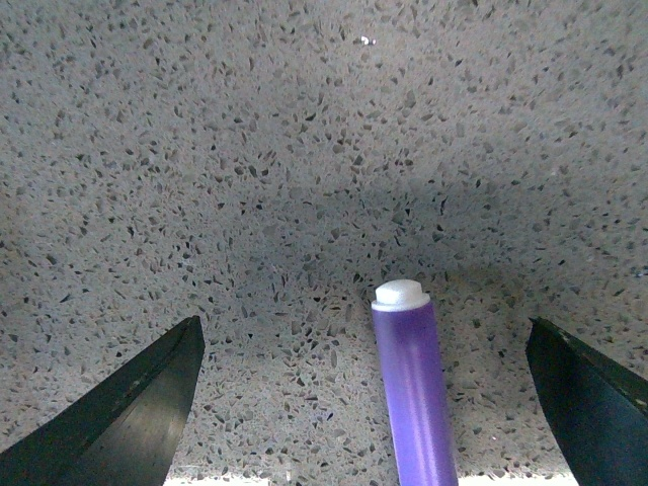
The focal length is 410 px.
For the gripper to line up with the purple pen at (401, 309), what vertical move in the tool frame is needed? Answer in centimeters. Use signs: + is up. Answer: +0.7
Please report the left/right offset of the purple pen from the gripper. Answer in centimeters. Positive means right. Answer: +1.0
